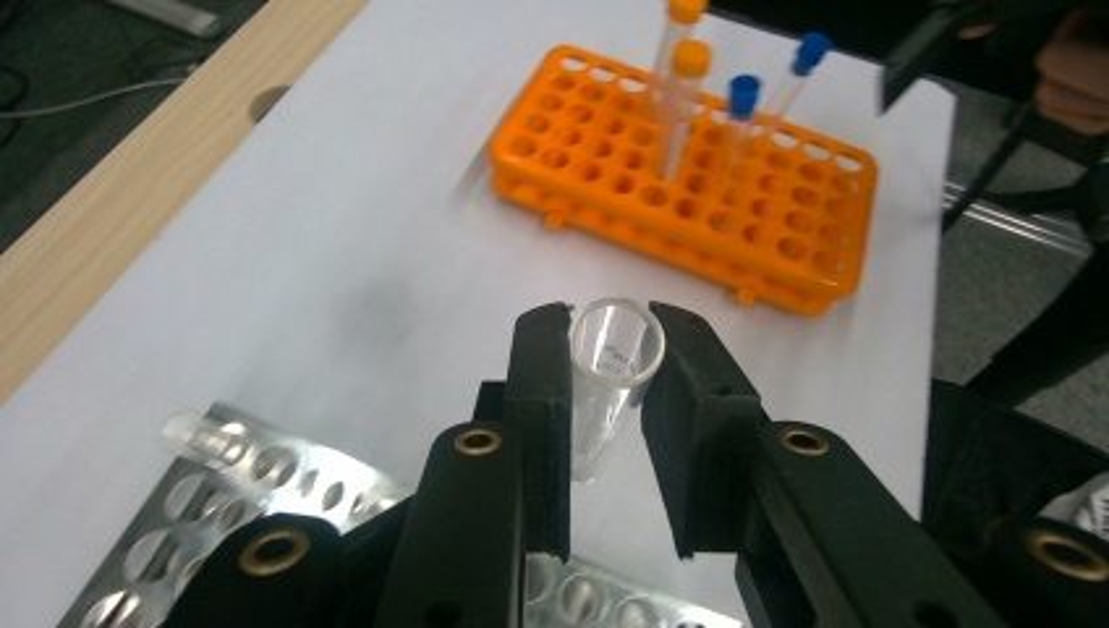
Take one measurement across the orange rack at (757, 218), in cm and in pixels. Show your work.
Actual span ≈ 24.0 cm
Edges: (508, 117), (864, 249)
Apparent span = √((864 - 508)² + (249 - 117)²) = 380 px
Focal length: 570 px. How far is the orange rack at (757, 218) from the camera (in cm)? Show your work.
Distance from the camera = focal length × actual span / apparent span = 570 × 24.0 / 380 = 36.0 cm
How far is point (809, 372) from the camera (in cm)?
36.0
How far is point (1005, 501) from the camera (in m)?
0.429
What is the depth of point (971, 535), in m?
0.420
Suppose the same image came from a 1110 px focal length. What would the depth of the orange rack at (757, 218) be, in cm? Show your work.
Distance from the camera = focal length × actual span / apparent span = 1110 × 24.0 / 380 = 70.1 cm
